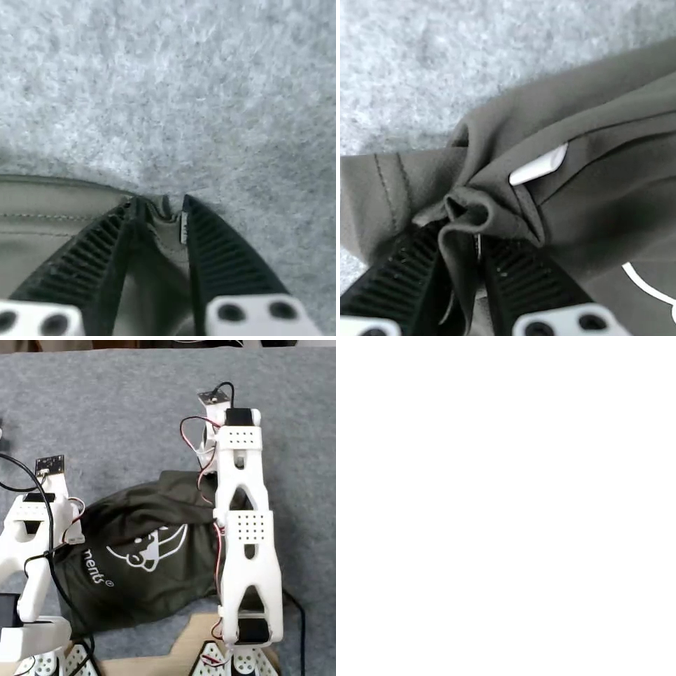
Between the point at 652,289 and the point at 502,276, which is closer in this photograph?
the point at 502,276

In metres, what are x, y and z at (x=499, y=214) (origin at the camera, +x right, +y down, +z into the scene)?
(-0.003, 0.015, 0.112)

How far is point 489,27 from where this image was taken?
0.11m

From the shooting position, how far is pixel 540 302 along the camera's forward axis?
8.7cm

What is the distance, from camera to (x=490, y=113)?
0.378ft

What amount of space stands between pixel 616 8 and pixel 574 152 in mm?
50

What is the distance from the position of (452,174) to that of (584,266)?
0.07 metres

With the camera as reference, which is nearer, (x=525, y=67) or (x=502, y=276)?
(x=502, y=276)

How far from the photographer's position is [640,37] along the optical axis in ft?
0.40

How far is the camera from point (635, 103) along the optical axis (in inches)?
4.54

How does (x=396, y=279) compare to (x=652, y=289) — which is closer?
(x=396, y=279)

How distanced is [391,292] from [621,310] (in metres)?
0.11

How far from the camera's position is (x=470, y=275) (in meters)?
0.12

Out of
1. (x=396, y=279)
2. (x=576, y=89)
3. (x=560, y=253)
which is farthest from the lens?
(x=560, y=253)

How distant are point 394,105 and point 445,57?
25 millimetres

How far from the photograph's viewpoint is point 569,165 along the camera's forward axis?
126 millimetres

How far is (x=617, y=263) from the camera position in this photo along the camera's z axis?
0.14 meters

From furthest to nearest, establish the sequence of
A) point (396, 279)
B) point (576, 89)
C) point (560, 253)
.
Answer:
1. point (560, 253)
2. point (576, 89)
3. point (396, 279)

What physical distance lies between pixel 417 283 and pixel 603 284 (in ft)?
0.30

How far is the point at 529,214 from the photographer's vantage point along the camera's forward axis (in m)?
0.13

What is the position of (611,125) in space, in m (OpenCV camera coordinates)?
(0.035, -0.015, 0.119)

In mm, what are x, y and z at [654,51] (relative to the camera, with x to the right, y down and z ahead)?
(49, -39, 117)

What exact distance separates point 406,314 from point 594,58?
0.331ft
